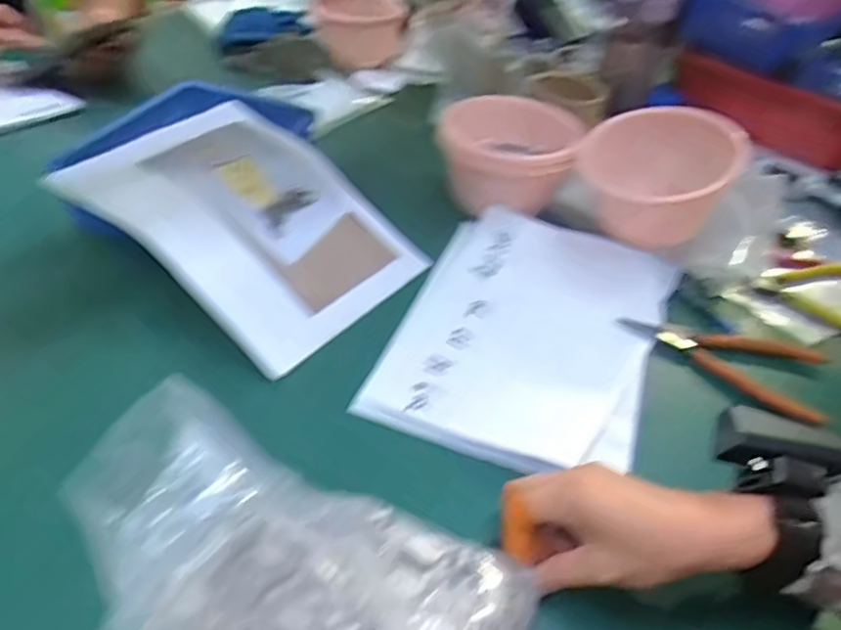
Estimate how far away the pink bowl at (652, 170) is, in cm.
63.3
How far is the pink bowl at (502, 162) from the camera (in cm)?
68.2
